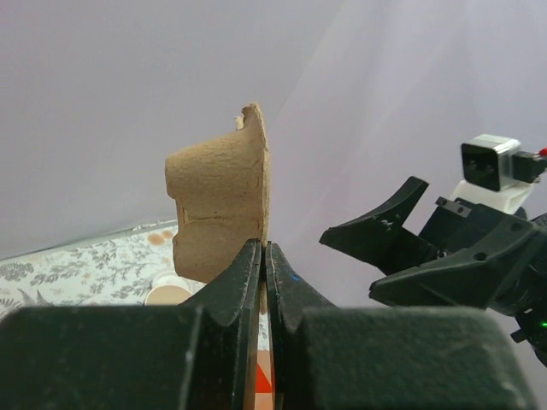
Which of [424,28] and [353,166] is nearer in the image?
[424,28]

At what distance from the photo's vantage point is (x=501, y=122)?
0.63 meters

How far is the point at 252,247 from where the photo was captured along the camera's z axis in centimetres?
13.0

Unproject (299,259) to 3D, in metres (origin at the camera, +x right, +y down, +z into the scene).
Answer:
(0.091, 0.142, 0.933)

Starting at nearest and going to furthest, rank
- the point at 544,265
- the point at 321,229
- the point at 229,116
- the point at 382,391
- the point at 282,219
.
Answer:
the point at 382,391
the point at 544,265
the point at 229,116
the point at 321,229
the point at 282,219

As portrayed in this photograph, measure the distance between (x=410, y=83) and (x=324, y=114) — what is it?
210 millimetres

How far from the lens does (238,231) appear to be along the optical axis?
0.490 feet

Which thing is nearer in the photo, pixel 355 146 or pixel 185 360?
pixel 185 360

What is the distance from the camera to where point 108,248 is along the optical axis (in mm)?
731

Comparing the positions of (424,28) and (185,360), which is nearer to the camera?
(185,360)

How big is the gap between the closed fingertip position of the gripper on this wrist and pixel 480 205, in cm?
22.2

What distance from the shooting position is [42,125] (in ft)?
1.66

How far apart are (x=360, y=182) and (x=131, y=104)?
53.0 centimetres

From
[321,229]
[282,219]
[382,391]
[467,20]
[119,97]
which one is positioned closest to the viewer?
[382,391]

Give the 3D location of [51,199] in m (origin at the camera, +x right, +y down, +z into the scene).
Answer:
(-0.393, -0.016, 0.606)

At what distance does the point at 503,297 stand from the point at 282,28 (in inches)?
26.03

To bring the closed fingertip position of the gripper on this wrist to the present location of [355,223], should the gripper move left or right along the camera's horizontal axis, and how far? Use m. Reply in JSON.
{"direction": "right", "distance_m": 0.085}

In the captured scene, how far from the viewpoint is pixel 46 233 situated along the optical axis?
65.0cm

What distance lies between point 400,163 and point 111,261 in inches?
26.25

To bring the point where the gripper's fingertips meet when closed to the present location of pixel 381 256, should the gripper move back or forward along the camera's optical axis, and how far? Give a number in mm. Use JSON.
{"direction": "forward", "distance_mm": 190}

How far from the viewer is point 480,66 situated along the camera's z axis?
64.0 cm

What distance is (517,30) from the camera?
601 millimetres

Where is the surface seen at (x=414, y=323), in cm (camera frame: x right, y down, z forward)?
(1.4, 1.1, 3.2)

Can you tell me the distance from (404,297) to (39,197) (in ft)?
2.02

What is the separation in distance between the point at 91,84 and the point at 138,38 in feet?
0.34

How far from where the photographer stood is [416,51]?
70.2 cm

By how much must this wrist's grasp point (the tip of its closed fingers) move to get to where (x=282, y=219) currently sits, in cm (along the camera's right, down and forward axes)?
(4.6, 1.6, 80.2)
